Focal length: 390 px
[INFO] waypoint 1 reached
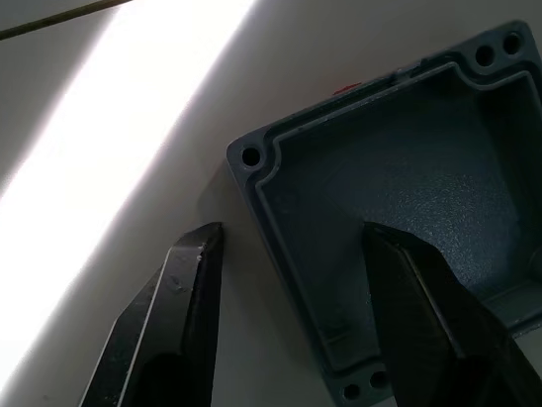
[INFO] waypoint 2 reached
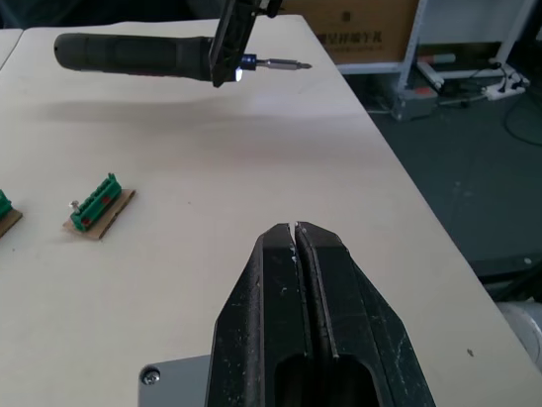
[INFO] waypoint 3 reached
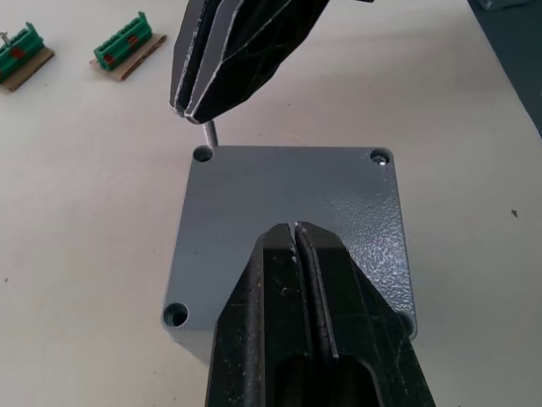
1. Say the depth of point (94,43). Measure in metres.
The range from the camera to point (94,43) is 0.276 m.
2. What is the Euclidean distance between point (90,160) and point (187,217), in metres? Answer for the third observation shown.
The segment joining point (90,160) and point (187,217) has a length of 0.124 m.
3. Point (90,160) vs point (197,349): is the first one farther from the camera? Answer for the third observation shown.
Yes.
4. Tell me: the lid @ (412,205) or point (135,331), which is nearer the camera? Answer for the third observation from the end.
Of point (135,331) and the lid @ (412,205), the one nearer the lens is point (135,331).
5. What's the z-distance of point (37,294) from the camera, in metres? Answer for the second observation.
The camera sees point (37,294) at a depth of 0.232 m.
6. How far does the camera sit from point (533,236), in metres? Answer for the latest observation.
The distance from the camera to point (533,236) comes out to 0.196 m.
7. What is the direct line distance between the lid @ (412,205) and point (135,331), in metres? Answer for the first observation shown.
Point (135,331) lies at a distance from the lid @ (412,205) of about 0.075 m.
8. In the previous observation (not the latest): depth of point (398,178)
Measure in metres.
Along the camera's viewing axis, point (398,178) is 0.321 m out.
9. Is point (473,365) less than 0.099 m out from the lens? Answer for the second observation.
No.
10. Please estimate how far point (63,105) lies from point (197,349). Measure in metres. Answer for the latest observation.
The Euclidean distance from point (63,105) to point (197,349) measures 0.195 m.
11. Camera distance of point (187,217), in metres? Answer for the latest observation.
The distance from the camera to point (187,217) comes out to 0.126 m.
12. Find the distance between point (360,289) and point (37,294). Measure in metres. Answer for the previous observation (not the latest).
Between point (360,289) and point (37,294), the distance is 0.232 m.
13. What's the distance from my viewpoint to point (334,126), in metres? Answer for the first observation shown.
The distance between the lens and point (334,126) is 0.097 m.
